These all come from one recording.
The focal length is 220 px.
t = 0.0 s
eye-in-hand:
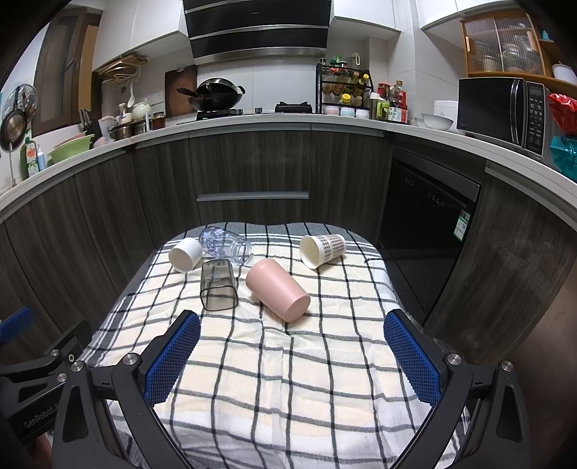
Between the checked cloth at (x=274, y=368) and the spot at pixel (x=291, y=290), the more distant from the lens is the spot at pixel (x=291, y=290).
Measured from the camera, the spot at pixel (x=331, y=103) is 1220 mm away.
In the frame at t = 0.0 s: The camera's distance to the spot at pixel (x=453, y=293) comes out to 539 mm.
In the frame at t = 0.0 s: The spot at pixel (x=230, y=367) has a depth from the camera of 284 mm.
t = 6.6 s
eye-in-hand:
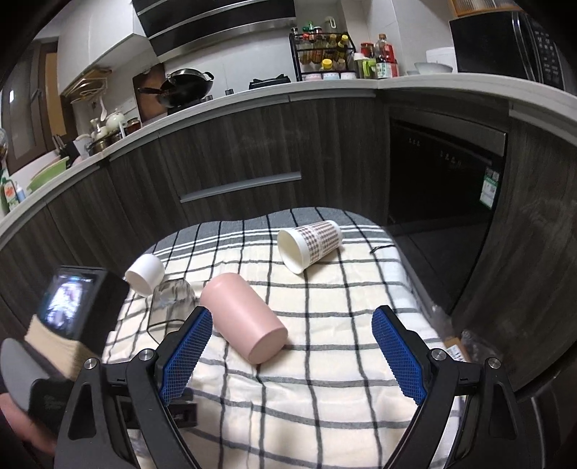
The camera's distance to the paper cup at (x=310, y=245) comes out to 330 mm.
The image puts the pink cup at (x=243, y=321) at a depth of 228 mm.
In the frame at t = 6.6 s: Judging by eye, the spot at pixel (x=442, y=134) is 450 mm from the camera.
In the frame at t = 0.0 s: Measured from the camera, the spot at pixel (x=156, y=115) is 1145 mm away.
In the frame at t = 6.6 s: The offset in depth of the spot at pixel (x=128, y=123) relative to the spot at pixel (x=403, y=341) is 934 mm.
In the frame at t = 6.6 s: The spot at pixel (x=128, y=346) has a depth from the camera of 265 mm.
